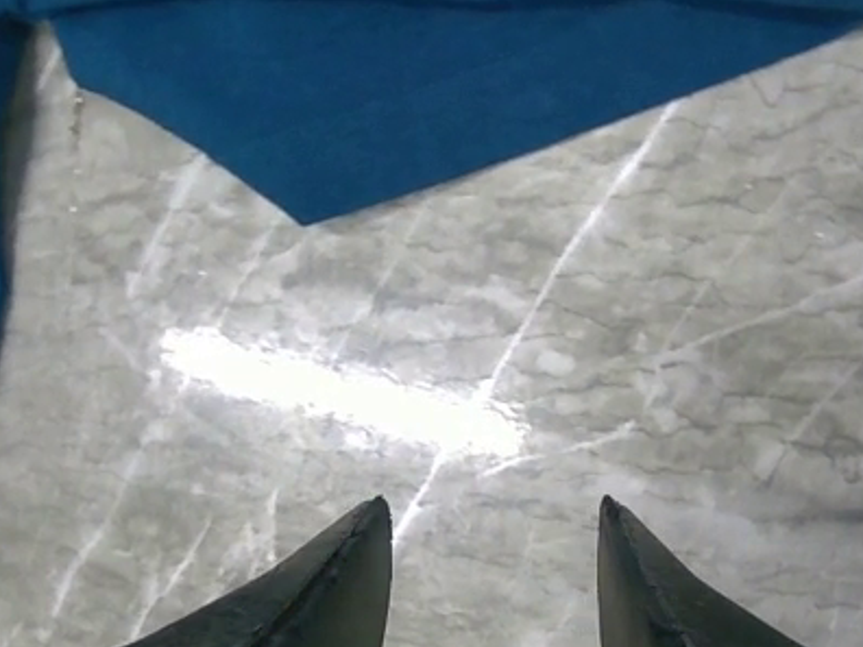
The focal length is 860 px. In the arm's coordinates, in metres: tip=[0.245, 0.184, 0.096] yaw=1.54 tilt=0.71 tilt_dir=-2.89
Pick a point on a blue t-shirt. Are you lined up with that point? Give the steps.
Blue t-shirt: at (356, 53)
Going straight down, the gripper lands at: (582, 425)
Gap right in the picture ≈ -0.058 m
Gap up in the picture ≈ 0.097 m
Picture right, in the arm's axes = (cos(yaw), sin(yaw)) = (cos(1.54), sin(1.54)) = (0.031, 1.000)
Picture up, in the arm's axes = (-sin(yaw), cos(yaw)) = (-1.000, 0.031)
Move = gap right * picture right + gap up * picture up = -0.058 * (0.031, 1.000) + 0.097 * (-1.000, 0.031) = (-0.099, -0.055) m
New position = tip + move = (0.245, 0.184) + (-0.099, -0.055) = (0.146, 0.129) m
Length of the move = sqrt((-0.099)^2 + (-0.055)^2) = 0.113 m
Lined up (within 0.02 m)? 0.113 >= 0.02, so no
